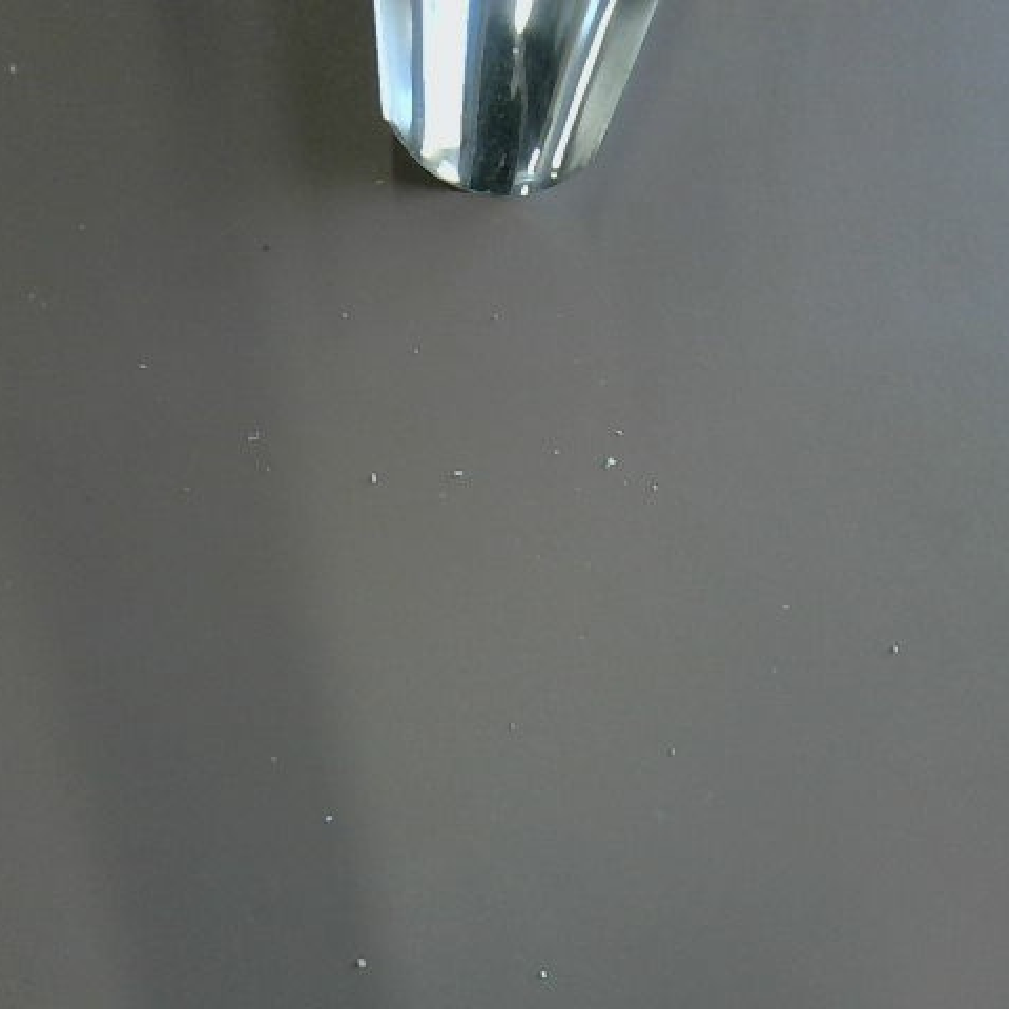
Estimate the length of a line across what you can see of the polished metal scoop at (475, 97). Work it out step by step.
True span: about 7.3 cm
Edges: (381, 97), (619, 97)
Apparent span = 619 - 381 = 238 px
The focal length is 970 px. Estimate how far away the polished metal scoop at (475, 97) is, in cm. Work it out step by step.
Depth = focal length * true span / apparent span = 970 * 7.3 / 238 = 29.8 cm
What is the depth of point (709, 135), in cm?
32.3
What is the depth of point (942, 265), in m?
0.330
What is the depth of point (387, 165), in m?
0.321
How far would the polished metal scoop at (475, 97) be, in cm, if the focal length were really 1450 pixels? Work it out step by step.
Depth = focal length * true span / apparent span = 1450 * 7.3 / 238 = 44.5 cm
